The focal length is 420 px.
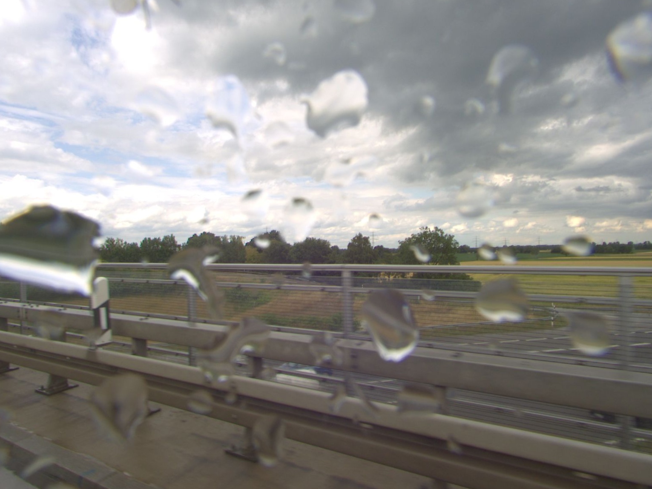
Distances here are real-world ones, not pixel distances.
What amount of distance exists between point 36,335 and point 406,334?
42190 millimetres

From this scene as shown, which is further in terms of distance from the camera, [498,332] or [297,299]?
[297,299]

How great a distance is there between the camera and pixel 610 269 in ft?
9.08

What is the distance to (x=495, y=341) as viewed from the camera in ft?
133

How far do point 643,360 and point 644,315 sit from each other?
40.2 m

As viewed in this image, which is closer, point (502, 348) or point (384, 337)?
point (502, 348)

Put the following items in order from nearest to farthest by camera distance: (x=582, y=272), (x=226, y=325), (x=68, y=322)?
(x=582, y=272) → (x=68, y=322) → (x=226, y=325)

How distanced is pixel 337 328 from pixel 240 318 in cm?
2000

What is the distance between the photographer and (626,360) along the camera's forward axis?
3471cm

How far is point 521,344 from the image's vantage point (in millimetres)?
39412

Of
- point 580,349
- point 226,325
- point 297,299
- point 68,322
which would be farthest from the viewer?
point 297,299

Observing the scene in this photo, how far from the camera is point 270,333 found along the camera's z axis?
143 feet

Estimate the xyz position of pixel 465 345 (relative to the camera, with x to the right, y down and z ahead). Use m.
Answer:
(12.78, 8.96, 38.96)

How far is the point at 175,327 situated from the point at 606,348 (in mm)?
45889

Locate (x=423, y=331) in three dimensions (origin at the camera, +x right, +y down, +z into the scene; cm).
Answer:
(1088, 942, 4767)

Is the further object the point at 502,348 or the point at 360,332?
the point at 360,332

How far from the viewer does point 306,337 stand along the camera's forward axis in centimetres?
4300

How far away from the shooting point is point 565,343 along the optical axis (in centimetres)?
3956

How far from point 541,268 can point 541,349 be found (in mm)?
39944

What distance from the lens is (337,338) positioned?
4387cm

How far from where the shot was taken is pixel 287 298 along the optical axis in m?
79.1

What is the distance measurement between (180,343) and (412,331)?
25004 mm

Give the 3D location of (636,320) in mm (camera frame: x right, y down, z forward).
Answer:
(1953, 466, 2731)
